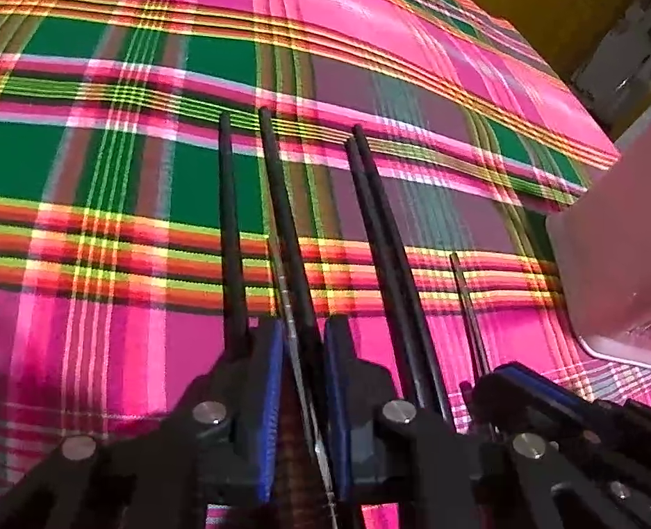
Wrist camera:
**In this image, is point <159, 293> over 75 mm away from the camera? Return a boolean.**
True

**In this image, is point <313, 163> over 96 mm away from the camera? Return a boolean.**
True

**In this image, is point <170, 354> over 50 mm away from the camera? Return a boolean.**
True

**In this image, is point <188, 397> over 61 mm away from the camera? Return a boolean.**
True

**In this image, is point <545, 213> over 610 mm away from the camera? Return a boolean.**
False

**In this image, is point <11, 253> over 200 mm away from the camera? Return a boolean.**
False

